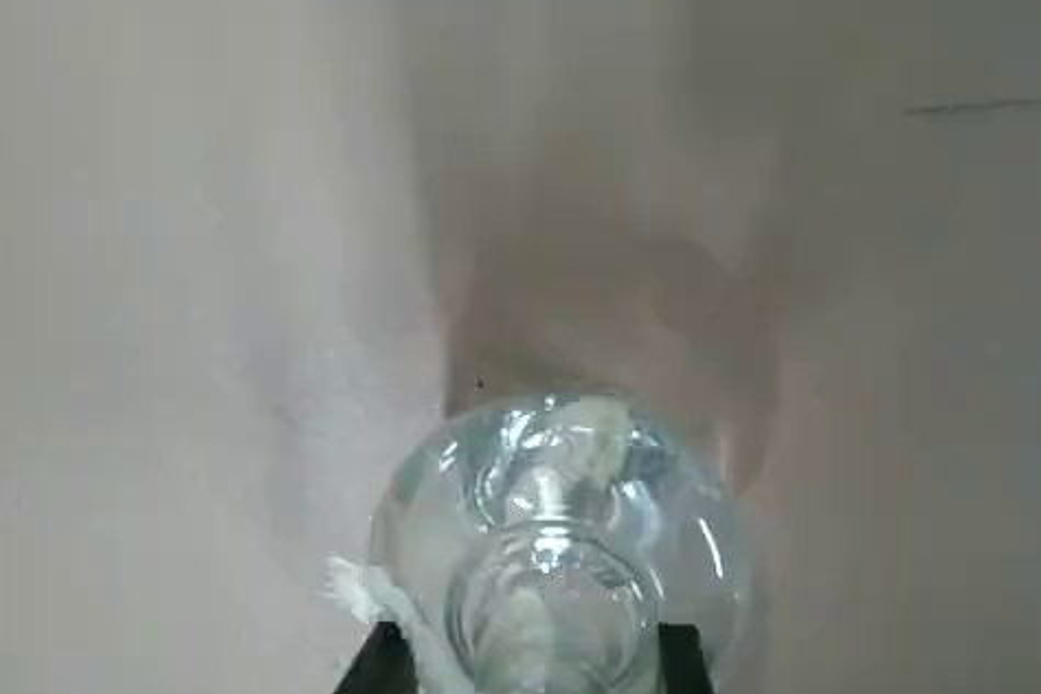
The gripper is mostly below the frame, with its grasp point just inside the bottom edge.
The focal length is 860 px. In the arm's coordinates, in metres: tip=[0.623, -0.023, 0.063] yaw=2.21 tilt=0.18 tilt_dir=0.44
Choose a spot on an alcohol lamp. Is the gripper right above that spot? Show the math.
Alcohol lamp: pixel (552, 587)
Where the gripper would land: (538, 663)
Offset right in the image ≈ 0.003 m
Offset up in the image ≈ 0.013 m
Image right, in the arm's axes = (cos(yaw), sin(yaw)) = (cos(2.21), sin(2.21)) = (-0.597, 0.803)
Image up, in the arm's axes = (-sin(yaw), cos(yaw)) = (-0.803, -0.597)
Move = offset right × image right + offset up × image up = 0.003 × (-0.597, 0.803) + 0.013 × (-0.803, -0.597) = (-0.012, -0.005) m
New position = tip + move = (0.623, -0.023) + (-0.012, -0.005) = (0.611, -0.028) m
Distance to move = √((-0.012)² + (-0.005)²) = 0.013 m
Lined up (within 0.02 m)? 0.013 < 0.02, so yes
